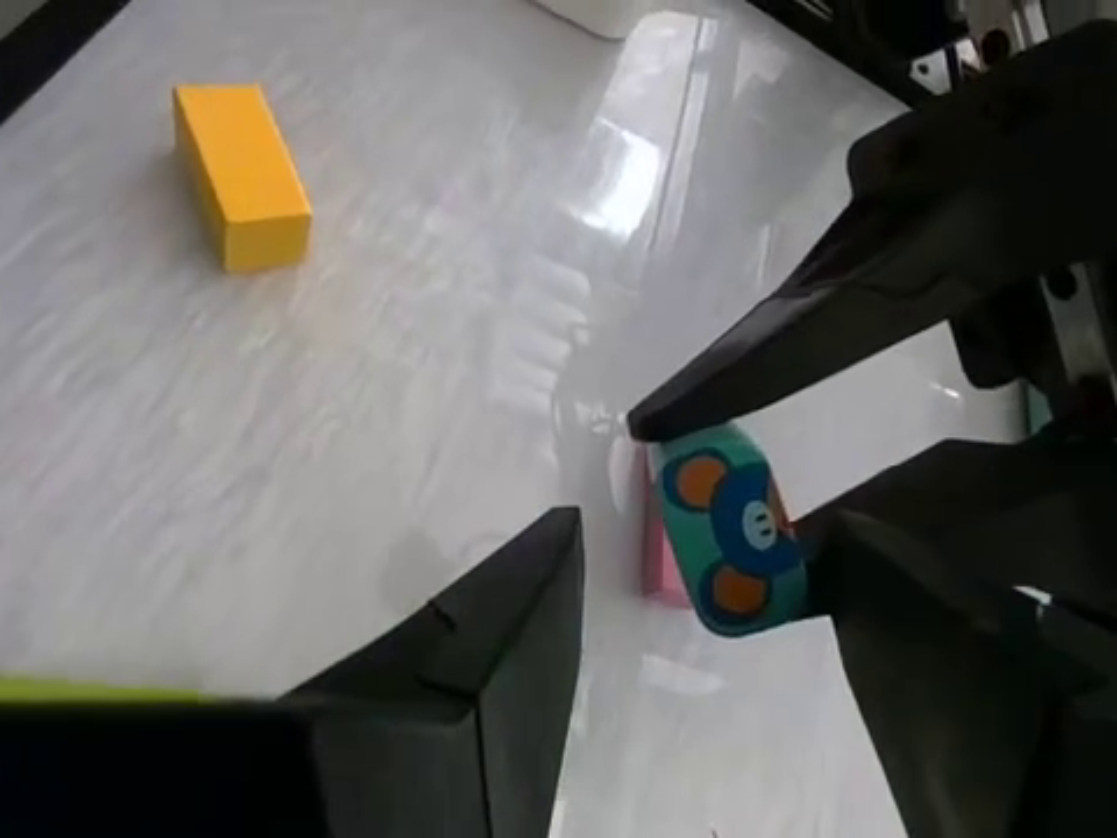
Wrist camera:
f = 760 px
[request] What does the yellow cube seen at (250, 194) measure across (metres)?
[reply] Approx. 0.034 m.
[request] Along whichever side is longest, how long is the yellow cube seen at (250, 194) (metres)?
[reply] Approx. 0.066 m.
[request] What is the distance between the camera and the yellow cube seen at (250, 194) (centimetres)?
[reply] Approx. 25.9 cm.
